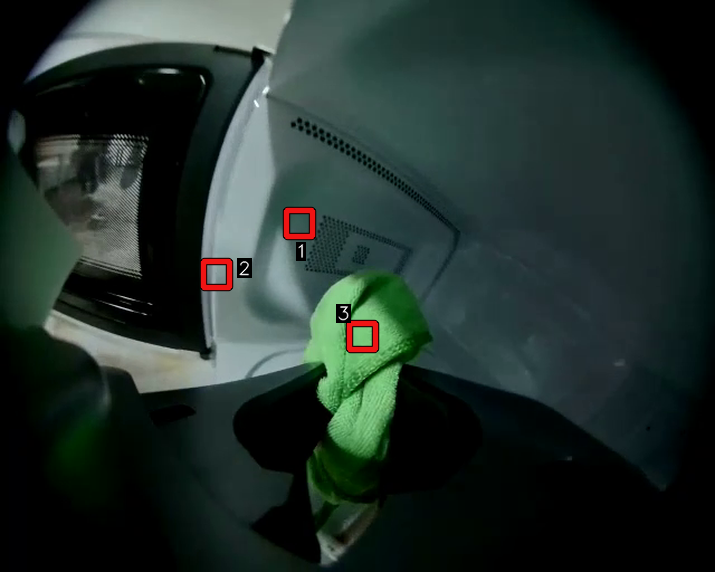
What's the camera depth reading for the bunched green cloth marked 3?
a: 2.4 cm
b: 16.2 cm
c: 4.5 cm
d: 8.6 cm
d
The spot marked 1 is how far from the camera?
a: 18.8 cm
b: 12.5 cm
b
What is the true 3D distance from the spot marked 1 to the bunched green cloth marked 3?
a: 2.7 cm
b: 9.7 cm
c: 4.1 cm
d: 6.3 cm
b
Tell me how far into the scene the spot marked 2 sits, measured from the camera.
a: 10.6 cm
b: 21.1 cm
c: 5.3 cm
a
